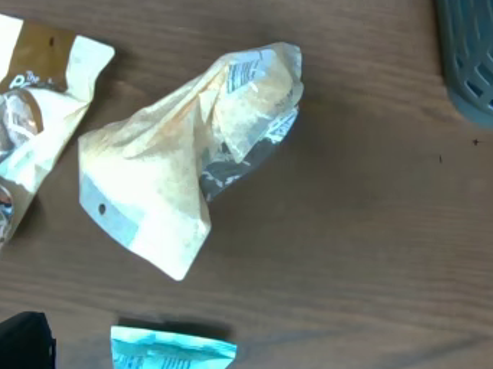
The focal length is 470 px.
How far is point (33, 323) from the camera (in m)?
0.092
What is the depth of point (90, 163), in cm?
34.0
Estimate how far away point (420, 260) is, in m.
0.371
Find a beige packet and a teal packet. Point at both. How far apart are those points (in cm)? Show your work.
Beige packet: at (163, 157), depth ≈ 31.6 cm
Teal packet: at (166, 362), depth ≈ 29.3 cm
Offset in the image plane ≈ 12.9 cm
Depth offset = 31.6 - 29.3 = 2.3 cm
Total distance = √(offset in the image plane² + depth offset²) = √(12.9² + 2.3²) = 13.1 cm
